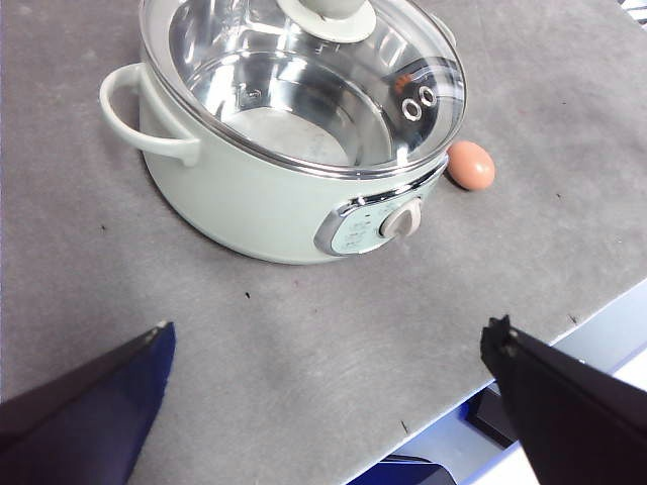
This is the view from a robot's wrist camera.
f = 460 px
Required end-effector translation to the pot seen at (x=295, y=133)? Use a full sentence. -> The fingertips will meet the pot after a gripper-frame move of 35 mm to the left, 13 mm up and 355 mm forward.
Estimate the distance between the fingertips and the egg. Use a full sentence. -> Right now, the egg is 403 mm from the gripper tips.
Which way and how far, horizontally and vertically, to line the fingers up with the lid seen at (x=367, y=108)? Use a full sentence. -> Depth aside, aligning with the lid needs a move of 36 mm to the right and 38 mm up.
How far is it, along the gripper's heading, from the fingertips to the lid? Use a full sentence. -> Moving straight along its axis, the tool tip reaches the level of the lid after 352 mm.
